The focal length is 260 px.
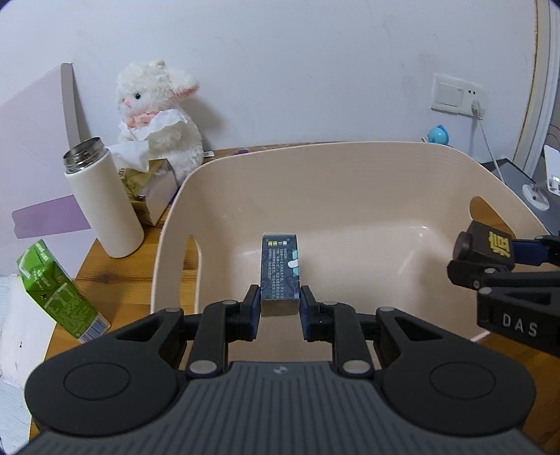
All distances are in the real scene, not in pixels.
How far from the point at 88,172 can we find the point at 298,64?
400 millimetres

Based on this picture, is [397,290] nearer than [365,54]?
Yes

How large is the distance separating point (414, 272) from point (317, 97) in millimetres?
379

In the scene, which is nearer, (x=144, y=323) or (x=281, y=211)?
(x=144, y=323)

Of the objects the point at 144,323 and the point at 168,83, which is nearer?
the point at 144,323

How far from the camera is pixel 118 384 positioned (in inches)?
1.78

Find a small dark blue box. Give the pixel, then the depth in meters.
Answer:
(280,270), 0.150 meters

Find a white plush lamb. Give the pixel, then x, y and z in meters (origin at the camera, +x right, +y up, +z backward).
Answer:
(157,115), at (-0.196, 0.177, -0.354)

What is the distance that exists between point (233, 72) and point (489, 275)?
0.493 m

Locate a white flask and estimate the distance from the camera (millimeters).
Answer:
(101, 207), 252 millimeters

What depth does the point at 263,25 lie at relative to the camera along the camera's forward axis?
36.5cm

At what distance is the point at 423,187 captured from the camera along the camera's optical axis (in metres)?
0.278

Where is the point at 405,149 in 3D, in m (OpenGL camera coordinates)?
(0.134, 0.083, -0.251)

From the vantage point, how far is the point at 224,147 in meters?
0.529

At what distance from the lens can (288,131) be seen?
0.516 meters

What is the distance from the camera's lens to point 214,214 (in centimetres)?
25.2

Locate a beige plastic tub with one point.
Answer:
[350, 168]

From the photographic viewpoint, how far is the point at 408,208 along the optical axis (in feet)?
0.977

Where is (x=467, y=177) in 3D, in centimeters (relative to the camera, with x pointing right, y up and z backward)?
(20.8, 5.5, -23.3)

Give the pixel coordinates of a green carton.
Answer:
(56, 298)

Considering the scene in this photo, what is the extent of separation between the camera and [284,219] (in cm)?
28.5

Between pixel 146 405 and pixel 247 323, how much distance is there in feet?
0.184
